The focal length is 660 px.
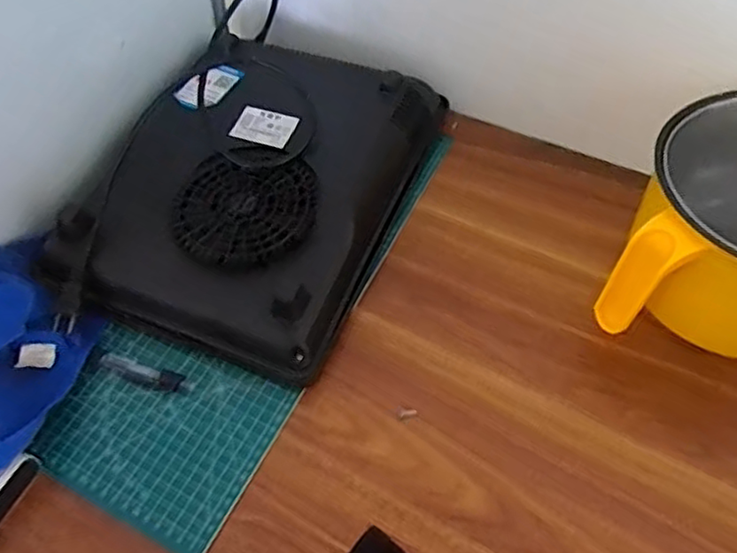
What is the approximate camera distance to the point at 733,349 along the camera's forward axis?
0.504m

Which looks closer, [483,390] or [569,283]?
[483,390]

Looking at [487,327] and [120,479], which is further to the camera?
[487,327]

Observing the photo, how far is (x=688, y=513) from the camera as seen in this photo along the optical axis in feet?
1.484

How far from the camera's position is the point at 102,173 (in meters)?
0.586

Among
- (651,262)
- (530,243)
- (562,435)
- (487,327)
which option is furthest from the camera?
(530,243)

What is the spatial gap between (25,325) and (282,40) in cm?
41.4

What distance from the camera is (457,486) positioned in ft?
1.550

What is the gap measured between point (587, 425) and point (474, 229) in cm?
20.2

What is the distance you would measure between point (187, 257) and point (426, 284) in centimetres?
20.4

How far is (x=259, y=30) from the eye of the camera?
747 millimetres

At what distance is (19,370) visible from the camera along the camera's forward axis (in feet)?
1.648

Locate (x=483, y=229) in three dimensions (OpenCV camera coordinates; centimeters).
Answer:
(10.6, -4.4, 61.0)

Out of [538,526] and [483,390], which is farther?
[483,390]

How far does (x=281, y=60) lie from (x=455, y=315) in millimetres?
353

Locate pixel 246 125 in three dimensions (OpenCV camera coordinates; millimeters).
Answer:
(-115, -143, 608)

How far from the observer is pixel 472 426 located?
0.493m

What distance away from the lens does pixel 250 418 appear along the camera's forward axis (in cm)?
50.4

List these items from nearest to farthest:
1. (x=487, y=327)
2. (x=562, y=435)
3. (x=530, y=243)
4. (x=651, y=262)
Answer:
1. (x=651, y=262)
2. (x=562, y=435)
3. (x=487, y=327)
4. (x=530, y=243)

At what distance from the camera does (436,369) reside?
20.41 inches

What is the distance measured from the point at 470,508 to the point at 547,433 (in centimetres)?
8.0

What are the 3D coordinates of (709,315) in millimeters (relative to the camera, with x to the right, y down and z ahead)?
(252, 28, 498)

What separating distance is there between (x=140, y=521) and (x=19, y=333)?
17.6cm
